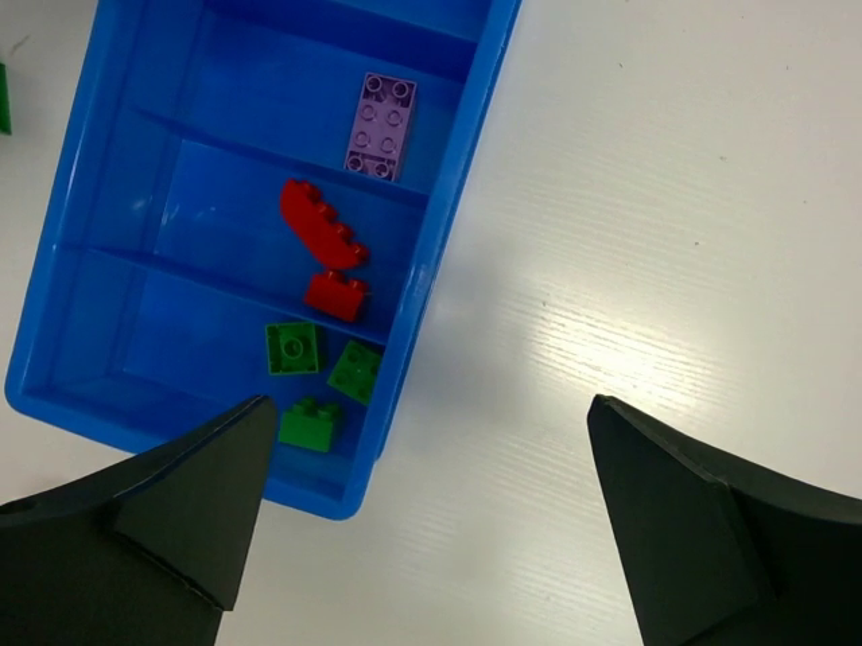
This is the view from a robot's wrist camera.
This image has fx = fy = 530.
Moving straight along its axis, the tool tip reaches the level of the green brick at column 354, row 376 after 10.9cm.
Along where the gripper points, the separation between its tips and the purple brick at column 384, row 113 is 22.1cm.
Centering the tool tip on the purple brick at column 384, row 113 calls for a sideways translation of 2.8cm left.
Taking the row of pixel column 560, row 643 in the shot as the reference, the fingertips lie above it.
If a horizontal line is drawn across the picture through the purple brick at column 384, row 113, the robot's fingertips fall below it.
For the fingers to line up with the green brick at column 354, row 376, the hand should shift 4.8cm left.
